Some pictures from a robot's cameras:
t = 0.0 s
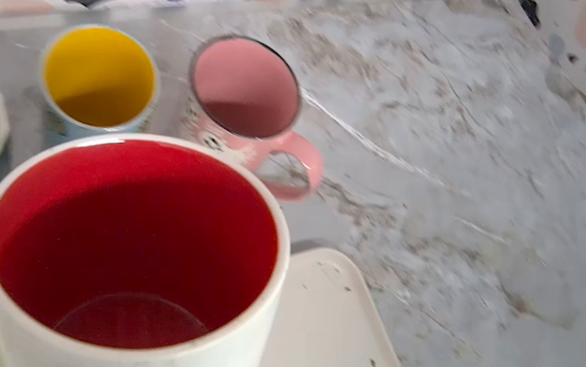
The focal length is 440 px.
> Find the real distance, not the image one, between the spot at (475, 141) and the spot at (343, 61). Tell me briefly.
They're about 17.7 centimeters apart.
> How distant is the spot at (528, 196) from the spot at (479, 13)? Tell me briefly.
26.4 centimeters or so.
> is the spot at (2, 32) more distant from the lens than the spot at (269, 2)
no
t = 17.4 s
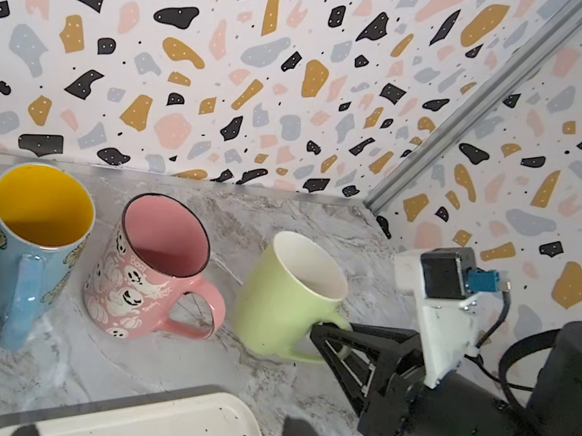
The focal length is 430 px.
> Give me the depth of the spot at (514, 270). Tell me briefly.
I'd estimate 82.0 centimeters.
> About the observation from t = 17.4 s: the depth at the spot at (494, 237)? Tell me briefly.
84.0 centimeters from the camera.
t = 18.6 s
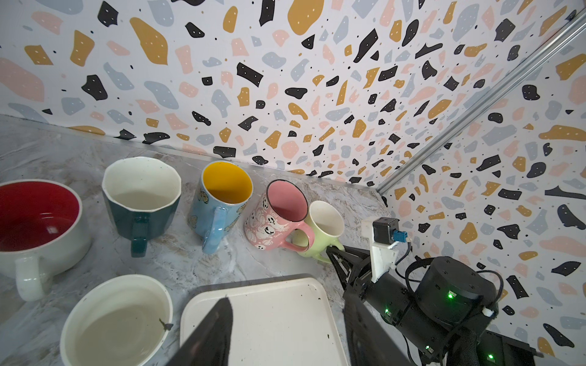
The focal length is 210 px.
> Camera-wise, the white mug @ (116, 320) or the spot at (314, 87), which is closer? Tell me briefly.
The white mug @ (116, 320) is closer to the camera.
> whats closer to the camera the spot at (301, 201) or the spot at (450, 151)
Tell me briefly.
The spot at (301, 201), by the look of it.
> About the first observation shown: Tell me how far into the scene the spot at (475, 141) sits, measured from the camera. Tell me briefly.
About 61.2 centimeters.
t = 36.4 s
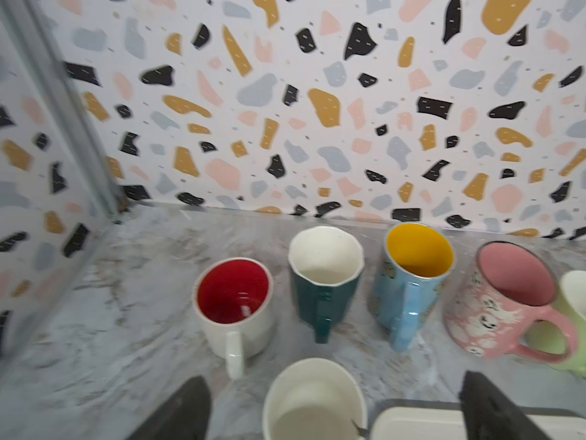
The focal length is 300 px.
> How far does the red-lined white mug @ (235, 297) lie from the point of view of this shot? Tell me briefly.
Somewhere near 39.8 centimeters.
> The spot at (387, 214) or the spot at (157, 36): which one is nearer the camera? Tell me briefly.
The spot at (157, 36).
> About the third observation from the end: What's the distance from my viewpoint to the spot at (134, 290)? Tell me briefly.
It's about 35.4 centimeters away.
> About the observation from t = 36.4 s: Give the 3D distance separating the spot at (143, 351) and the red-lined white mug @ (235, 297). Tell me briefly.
I get 11.7 centimeters.
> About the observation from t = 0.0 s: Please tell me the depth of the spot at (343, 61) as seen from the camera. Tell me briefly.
57.3 centimeters, roughly.
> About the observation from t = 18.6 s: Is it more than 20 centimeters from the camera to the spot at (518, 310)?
yes
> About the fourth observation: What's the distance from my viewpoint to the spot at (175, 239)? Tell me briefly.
51.8 centimeters from the camera.
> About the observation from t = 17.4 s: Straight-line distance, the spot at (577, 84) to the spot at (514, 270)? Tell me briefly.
Around 27.5 centimeters.
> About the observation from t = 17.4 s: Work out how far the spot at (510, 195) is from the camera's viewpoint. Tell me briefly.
It's 82.9 centimeters away.
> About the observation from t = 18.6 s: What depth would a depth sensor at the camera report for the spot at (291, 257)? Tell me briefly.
About 44.7 centimeters from the camera.
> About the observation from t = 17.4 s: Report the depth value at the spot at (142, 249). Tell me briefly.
Looks like 41.1 centimeters.
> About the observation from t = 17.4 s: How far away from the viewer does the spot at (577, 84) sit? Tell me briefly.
Looks like 78.4 centimeters.
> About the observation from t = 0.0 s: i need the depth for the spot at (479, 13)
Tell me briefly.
Roughly 72.9 centimeters from the viewpoint.
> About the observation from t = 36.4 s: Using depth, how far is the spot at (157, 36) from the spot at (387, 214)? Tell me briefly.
Somewhere around 43.2 centimeters.
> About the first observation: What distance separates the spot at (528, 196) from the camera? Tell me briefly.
Depth: 60.8 centimeters.
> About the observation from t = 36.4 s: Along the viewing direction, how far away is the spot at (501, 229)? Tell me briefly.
Roughly 54.1 centimeters from the viewpoint.
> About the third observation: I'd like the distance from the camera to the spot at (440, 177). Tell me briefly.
About 72.4 centimeters.
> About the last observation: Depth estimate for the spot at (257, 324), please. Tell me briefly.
Roughly 33.8 centimeters from the viewpoint.
